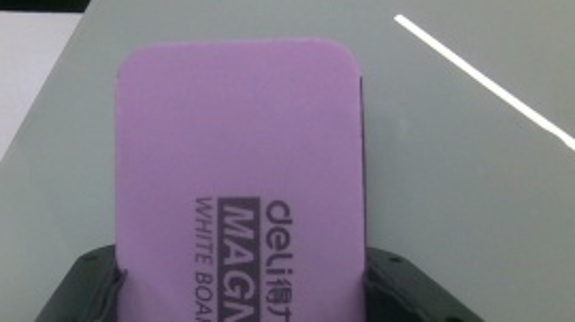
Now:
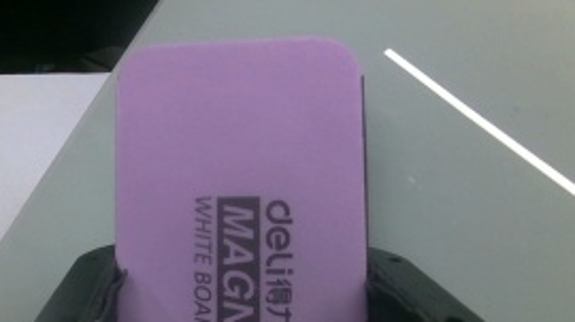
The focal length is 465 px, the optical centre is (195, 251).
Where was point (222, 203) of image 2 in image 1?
moved
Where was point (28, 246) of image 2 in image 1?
[51, 118]
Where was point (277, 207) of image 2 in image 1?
moved
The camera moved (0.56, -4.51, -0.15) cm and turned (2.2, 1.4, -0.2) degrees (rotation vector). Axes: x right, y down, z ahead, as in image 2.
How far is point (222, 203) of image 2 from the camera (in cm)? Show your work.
In image 1: it moved, so can't triangulate
Depth ≈ 9.0 cm
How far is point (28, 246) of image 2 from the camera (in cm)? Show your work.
In image 1: (51, 118)
Lens distortion: small
With the camera's turn undone = (51, 118) rotated by (-2.2, -1.4, 0.2) degrees = (40, 136)
Parallax in y = 136 - 246 = -110 px
Pixels from centre = 136 - 251 = -115 px
Depth = (focal length * move down - pixels from centre * move ahead) / parallax = (465 * (-4.51) - (-115) * (-0.15)) / (-110) = (-2097.15 - 17.25) / (-110) = -2114.4 / (-110) = 19.2 cm
